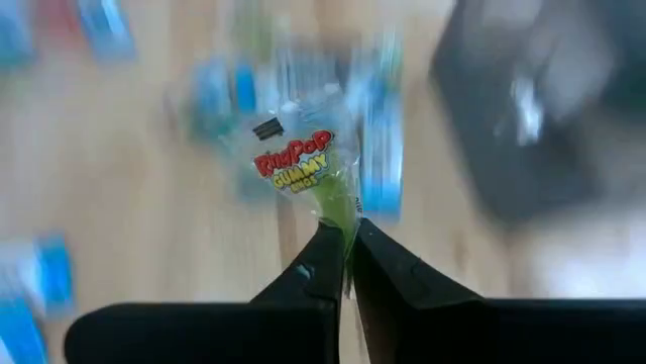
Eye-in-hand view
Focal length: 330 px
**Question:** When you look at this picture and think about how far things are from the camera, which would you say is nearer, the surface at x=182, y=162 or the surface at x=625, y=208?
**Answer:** The surface at x=182, y=162 is nearer.

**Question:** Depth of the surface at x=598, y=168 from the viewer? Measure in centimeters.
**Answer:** About 29.1 cm.

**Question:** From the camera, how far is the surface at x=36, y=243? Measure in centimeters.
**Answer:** Close to 20.1 cm.

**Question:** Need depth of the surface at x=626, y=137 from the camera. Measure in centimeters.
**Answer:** That's 29.9 cm.

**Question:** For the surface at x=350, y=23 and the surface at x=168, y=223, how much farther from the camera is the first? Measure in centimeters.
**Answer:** Estimated 12.0 cm.

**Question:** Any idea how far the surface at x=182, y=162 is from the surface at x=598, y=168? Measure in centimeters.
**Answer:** Approximately 35.3 cm.

